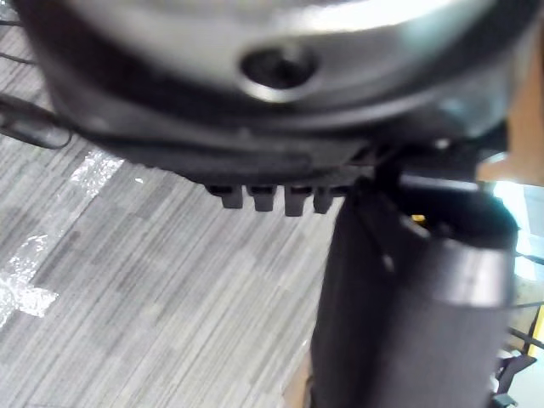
Input: Tell me whether point [27, 172] is closer to the camera than point [506, 19]. True or false?
Output: False
Input: Compute the depth of point [89, 290] in camera coordinates. No need to be exact.
Output: 60 centimeters or so.
Input: how far behind point [269, 93], depth-wise, is point [117, 237]? No need to be exact.
Output: Depth difference is 57 centimeters.
